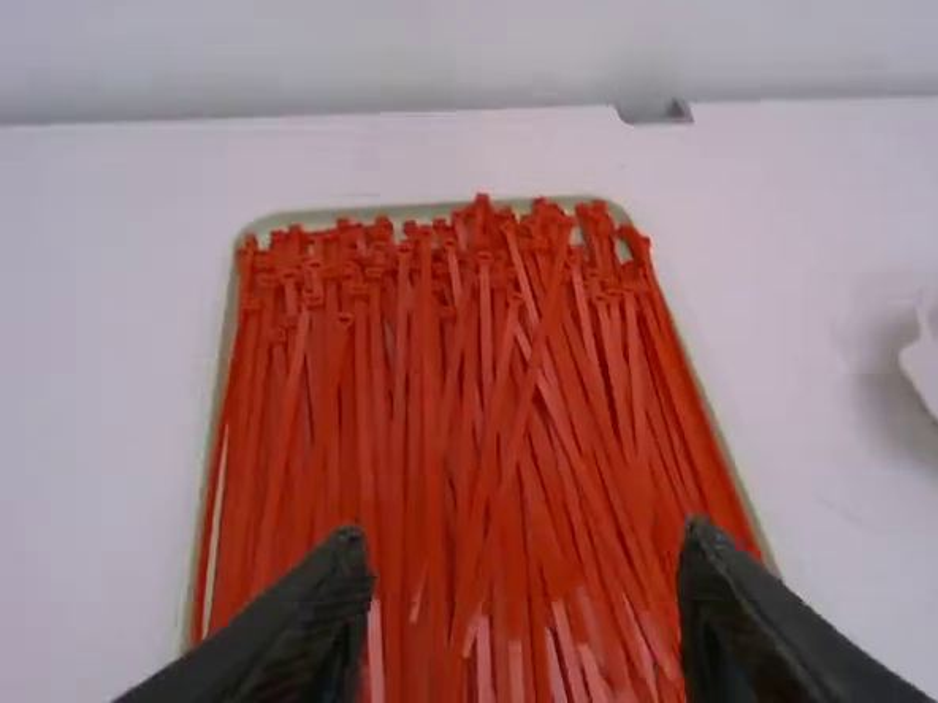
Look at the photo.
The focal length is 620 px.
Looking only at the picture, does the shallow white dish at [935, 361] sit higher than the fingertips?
yes
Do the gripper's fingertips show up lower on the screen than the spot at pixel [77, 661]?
no
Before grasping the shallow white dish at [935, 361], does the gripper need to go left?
no
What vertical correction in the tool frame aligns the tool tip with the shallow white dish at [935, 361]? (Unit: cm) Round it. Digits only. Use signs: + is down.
9
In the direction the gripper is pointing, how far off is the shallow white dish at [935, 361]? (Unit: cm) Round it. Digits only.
22
